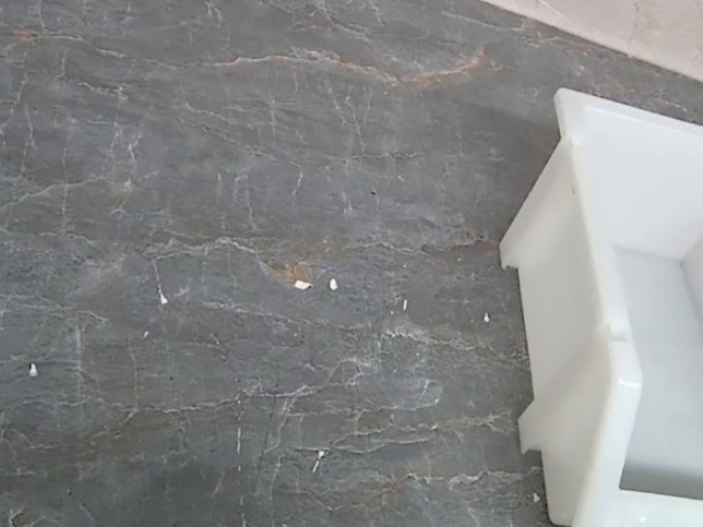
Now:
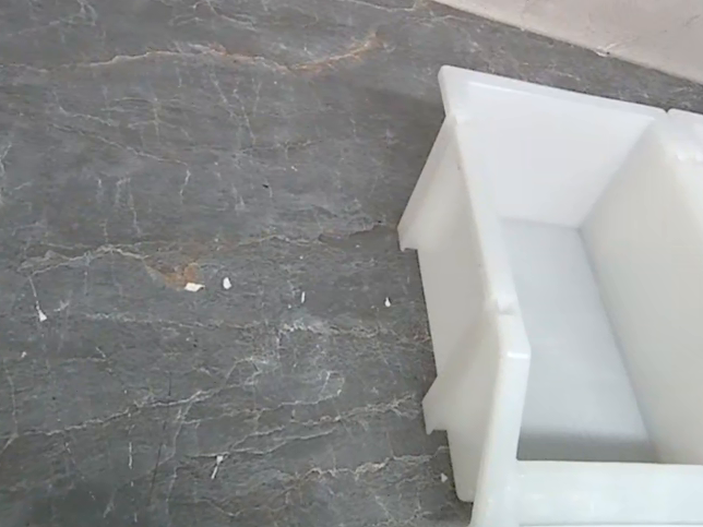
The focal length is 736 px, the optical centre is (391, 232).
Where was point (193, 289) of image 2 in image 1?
[302, 287]
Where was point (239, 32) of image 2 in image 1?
[353, 41]
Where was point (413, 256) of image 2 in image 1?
[513, 275]
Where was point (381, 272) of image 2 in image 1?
[481, 287]
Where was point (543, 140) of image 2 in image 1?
[654, 169]
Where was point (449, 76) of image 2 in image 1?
[565, 99]
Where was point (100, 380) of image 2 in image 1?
[214, 366]
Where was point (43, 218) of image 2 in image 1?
[167, 207]
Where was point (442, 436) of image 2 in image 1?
[536, 457]
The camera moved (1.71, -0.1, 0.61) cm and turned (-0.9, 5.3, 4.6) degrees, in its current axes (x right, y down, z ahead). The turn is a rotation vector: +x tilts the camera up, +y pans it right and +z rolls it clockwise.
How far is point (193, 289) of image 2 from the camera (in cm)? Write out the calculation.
In image 1: (302, 287)
Lens distortion: small
Without the rotation = (302, 287) rotated by (0.9, -5.3, -4.6) degrees = (236, 286)
Shift in x = 236 - 193 = 43 px
Pixels from centre = 236 - 391 = -155 px
Depth = (focal length * move right - pixels from centre * move ahead) / shift = (736 * 1.71 - (-155) * 0.61) / 43 = (1258.56 - (-94.55)) / 43 = 1353.11 / 43 = 31.5 cm
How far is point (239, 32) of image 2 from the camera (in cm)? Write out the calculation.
In image 1: (353, 41)
Lens distortion: small, but non-square pixels can throw off triangulation
Estimated depth ≈ 42.9 cm
